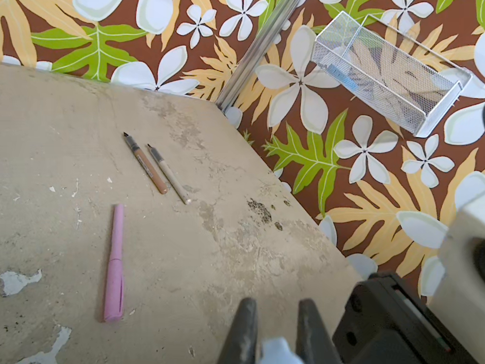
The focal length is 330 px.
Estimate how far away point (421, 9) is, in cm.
69.4
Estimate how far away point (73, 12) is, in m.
0.527
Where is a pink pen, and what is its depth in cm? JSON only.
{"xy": [114, 270], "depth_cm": 32.8}
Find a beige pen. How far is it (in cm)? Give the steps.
Pixel: (156, 155)
Opposite edges: (149, 144), (188, 203)
Size in pixels = √((188 − 149)² + (203 − 144)²) = 71 px
True size ≈ 11.7 cm
Depth = focal length × true size / size in pixels = 330 × 11.7 / 71 = 54.4 cm
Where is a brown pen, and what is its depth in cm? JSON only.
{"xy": [130, 141], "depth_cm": 50.7}
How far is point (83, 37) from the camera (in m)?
0.563
